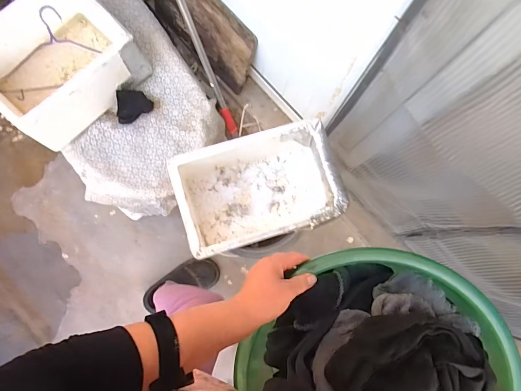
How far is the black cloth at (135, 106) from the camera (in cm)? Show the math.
Endpoints: (117, 105), (154, 105)
Real size ≈ 11.7 cm
Size in pixels = 154 - 117 = 37 px
Focal length ≈ 340 px
Depth = focal length * real size / size in pixels = 340 * 11.7 / 37 = 107.5 cm
